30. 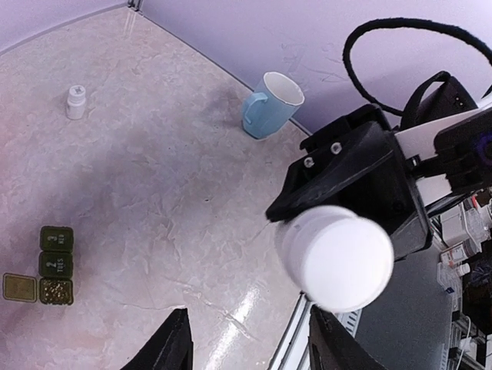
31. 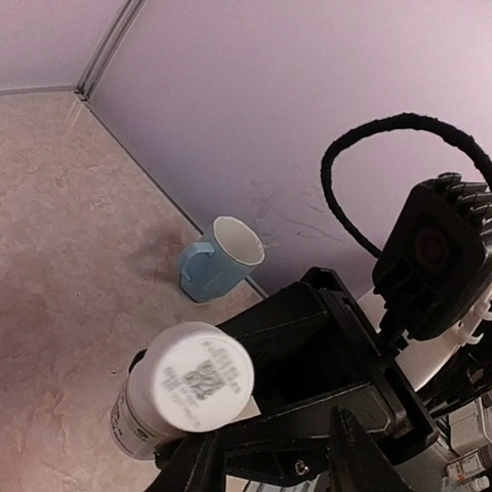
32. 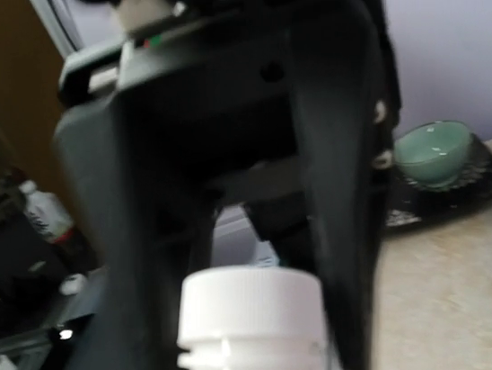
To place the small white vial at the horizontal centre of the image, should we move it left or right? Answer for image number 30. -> right
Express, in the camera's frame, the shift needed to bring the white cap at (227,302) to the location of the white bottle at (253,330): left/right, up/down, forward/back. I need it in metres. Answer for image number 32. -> right by 0.005 / down by 0.004 / back by 0.003
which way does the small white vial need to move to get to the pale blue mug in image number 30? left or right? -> right
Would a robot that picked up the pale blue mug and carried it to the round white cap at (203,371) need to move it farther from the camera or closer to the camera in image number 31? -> closer
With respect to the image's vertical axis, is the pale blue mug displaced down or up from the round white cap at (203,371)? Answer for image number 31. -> up
